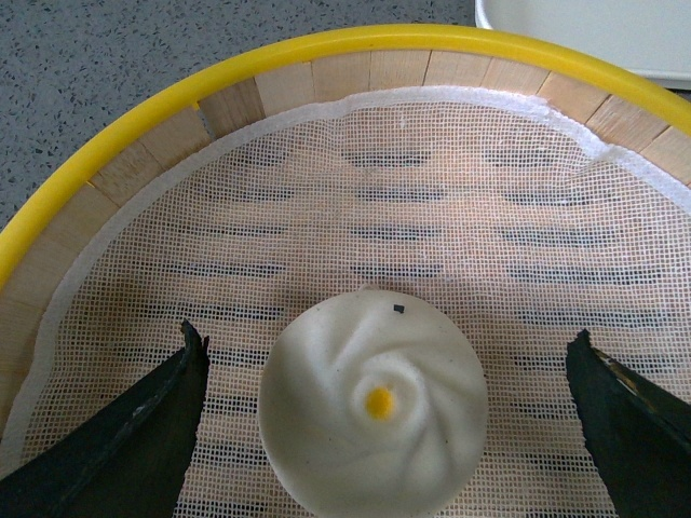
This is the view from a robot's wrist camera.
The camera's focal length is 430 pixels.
Would you say the spot at pixel [363, 358] lies more than 70 millimetres from where the camera is? Reply YES or NO. YES
If you measured from the camera, would the bun at [373, 414] or the spot at pixel [86, 209] be closer? the bun at [373, 414]
Depth to the spot at pixel [21, 327], please. In mm, please. Roughly is fine. Don't use digits. one hundred three millimetres
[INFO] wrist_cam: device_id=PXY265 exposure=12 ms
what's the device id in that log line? PXY265
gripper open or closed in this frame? The gripper is open, with its two black fingers spread apart.
Range to the spot at pixel [439, 120], in mm? Roughly is fine. Don't use digits. one hundred thirty-eight millimetres
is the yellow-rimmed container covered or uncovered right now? It's uncovered, with no lid on it.
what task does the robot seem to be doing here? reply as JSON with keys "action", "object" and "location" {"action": "pick up or place", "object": "white bun-like item", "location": "round basket lined with mesh cloth"}
